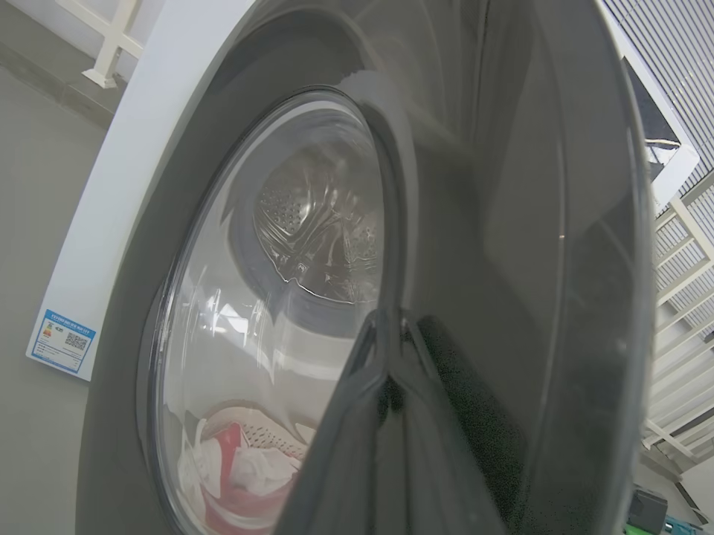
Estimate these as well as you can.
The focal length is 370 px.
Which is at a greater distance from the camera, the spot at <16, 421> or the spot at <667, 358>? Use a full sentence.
As for the spot at <16, 421> and the spot at <667, 358>, the farther away is the spot at <667, 358>.
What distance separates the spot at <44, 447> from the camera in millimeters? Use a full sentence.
The distance between the lens and the spot at <44, 447> is 531 millimetres.
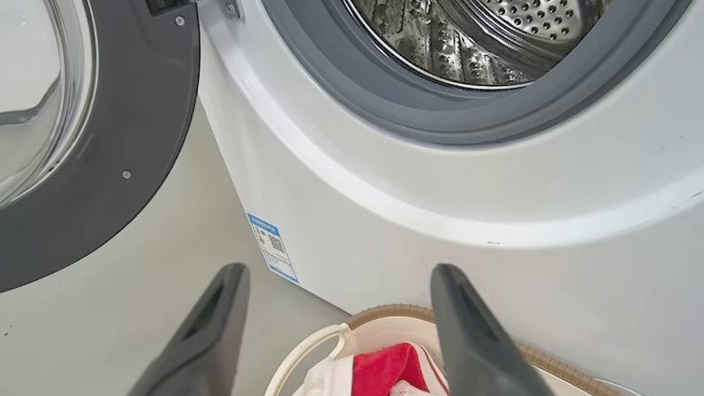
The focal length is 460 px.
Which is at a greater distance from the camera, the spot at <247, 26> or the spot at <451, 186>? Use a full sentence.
As for the spot at <247, 26> and the spot at <451, 186>, the farther away is the spot at <247, 26>.
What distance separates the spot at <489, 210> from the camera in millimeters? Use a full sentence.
The distance between the lens and the spot at <489, 210> is 373 millimetres.
